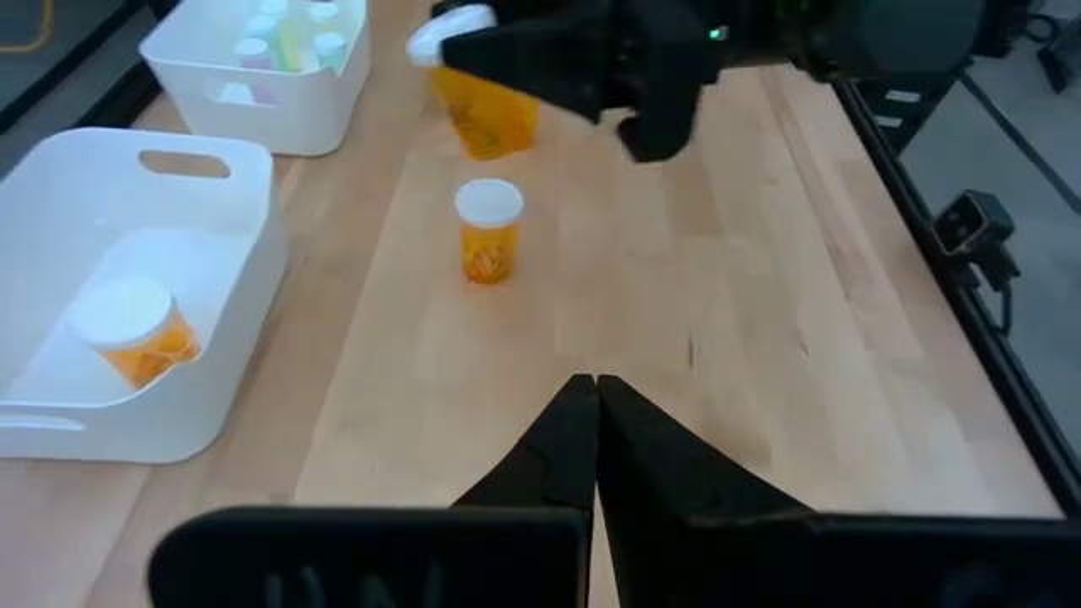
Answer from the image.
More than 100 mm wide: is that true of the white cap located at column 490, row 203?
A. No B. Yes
A
